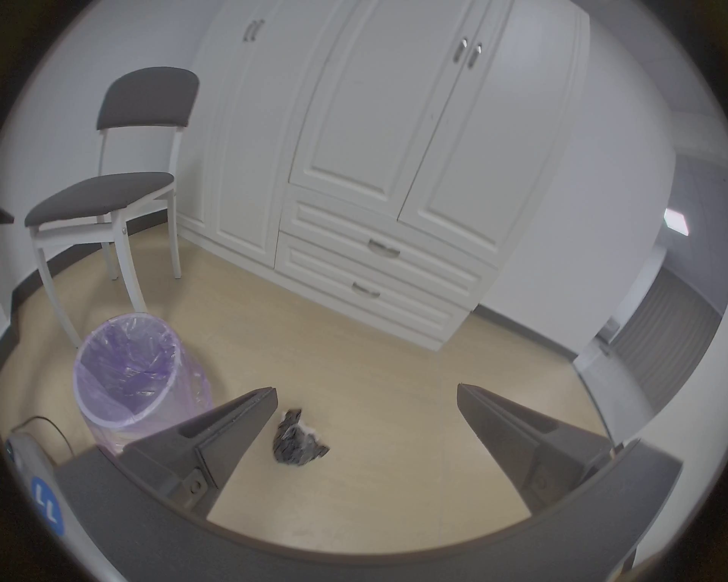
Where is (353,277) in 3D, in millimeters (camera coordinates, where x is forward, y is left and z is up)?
(732, 37, 51)

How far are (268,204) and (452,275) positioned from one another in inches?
28.36

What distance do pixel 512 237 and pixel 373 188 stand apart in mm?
478

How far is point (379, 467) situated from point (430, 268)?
607mm

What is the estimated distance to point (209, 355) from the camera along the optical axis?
475mm

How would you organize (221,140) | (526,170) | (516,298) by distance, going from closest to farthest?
(526,170) → (221,140) → (516,298)

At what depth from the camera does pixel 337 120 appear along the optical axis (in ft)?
1.586

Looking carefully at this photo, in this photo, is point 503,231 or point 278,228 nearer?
point 503,231

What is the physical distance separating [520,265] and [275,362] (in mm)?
1423

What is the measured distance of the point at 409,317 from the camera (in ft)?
2.504

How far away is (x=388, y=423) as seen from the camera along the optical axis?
50.5cm

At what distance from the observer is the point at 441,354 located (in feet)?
2.741

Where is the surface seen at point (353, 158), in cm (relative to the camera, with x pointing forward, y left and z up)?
(53.5, 3.1, 40.9)

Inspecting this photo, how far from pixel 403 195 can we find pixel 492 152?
12.02 inches

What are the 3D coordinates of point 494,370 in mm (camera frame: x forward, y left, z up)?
(854, -671, -406)

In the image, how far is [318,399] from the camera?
1.660 ft

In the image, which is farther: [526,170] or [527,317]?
[527,317]

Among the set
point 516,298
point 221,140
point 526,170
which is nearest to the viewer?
point 526,170

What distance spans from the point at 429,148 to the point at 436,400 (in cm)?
81.6

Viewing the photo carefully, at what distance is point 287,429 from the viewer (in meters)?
0.294

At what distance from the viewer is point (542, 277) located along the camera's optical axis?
1.043 meters

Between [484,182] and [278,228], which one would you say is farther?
[278,228]

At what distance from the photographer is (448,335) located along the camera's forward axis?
0.763 metres
